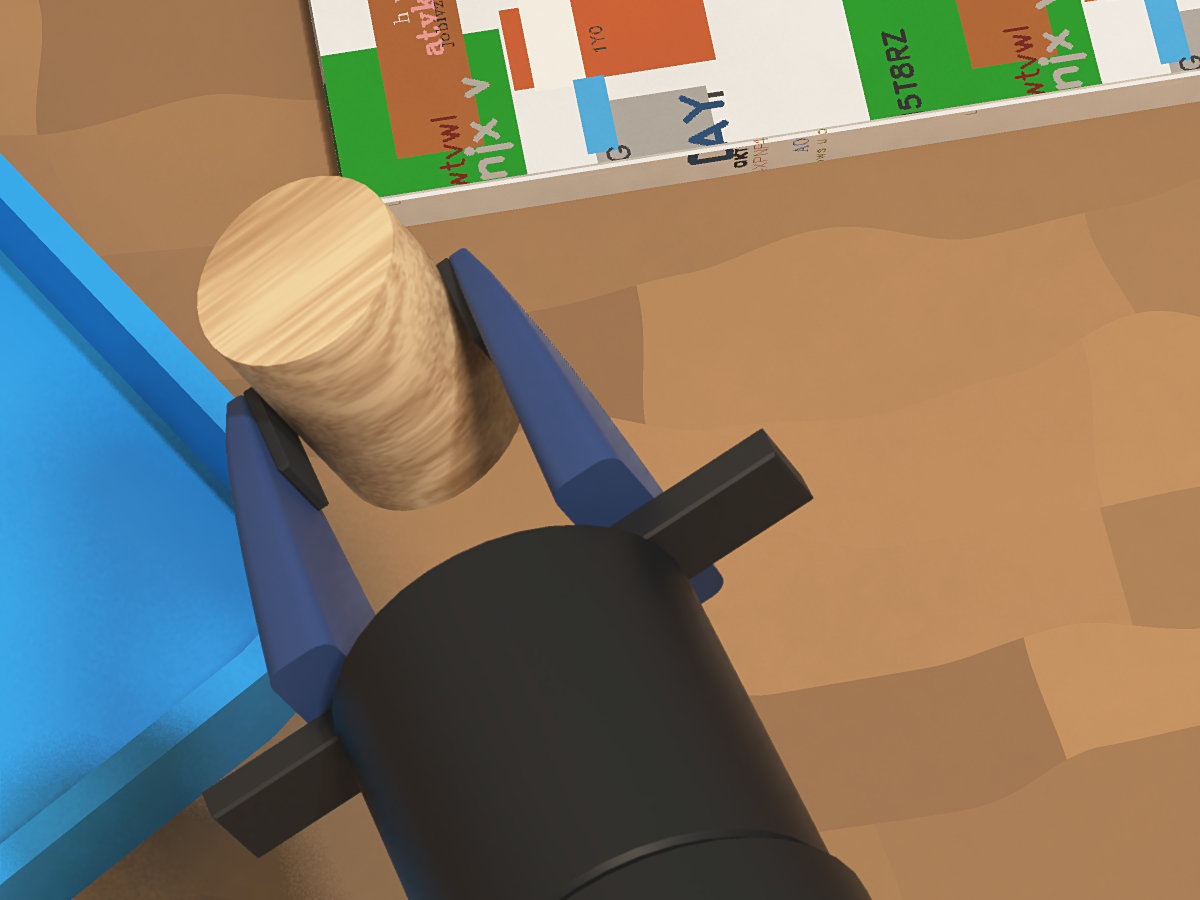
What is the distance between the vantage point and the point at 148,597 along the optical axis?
3.532 ft

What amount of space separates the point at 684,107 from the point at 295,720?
163mm

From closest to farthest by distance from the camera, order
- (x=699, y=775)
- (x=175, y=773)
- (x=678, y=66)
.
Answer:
(x=699, y=775) < (x=175, y=773) < (x=678, y=66)

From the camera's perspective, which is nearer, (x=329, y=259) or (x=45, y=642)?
(x=329, y=259)

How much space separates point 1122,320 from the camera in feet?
3.64

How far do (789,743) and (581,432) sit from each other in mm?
313

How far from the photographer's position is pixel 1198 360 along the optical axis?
1.10m

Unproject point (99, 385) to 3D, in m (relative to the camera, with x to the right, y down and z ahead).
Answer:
(-0.108, -0.014, 1.098)

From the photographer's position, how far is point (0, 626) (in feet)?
3.52

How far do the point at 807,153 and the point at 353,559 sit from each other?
0.14m

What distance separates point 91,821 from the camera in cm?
102.7

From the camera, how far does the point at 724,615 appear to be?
1079mm

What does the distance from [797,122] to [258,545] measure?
1.167ft

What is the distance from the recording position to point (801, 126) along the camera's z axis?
1115mm

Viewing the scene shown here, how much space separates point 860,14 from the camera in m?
1.13

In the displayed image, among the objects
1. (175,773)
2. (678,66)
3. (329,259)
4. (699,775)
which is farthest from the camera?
(678,66)

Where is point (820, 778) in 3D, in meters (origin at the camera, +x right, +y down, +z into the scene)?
(0.046, 0.068, 1.063)

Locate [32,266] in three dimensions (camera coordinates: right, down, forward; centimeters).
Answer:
(-12.2, -4.0, 110.0)

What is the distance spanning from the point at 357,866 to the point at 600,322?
0.14 metres

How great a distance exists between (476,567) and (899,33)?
0.40 metres

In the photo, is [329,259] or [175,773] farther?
[175,773]

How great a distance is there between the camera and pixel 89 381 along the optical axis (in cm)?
109.9

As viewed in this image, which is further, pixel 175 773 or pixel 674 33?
pixel 674 33
